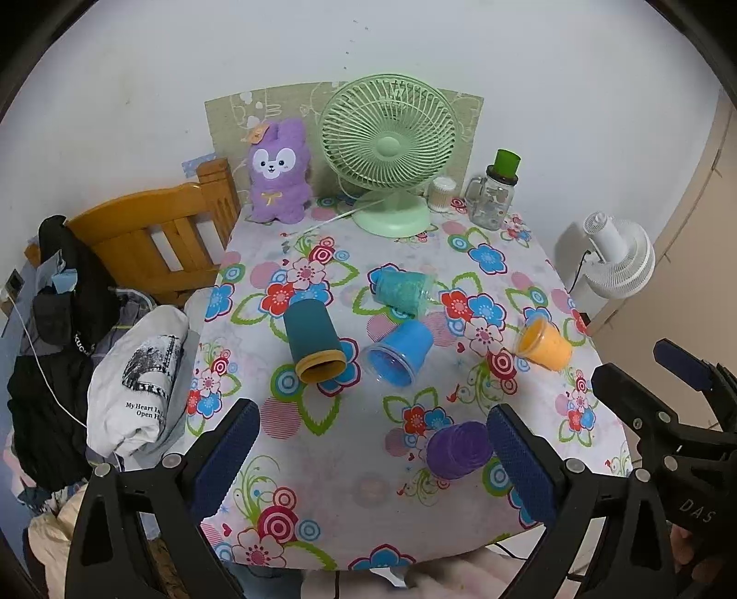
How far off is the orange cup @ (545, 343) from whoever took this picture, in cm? 36.0 cm
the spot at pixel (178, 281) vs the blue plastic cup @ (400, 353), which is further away The spot at pixel (178, 281)
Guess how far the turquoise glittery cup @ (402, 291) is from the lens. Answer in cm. 41.2 cm
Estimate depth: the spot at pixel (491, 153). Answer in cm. 57.2 cm
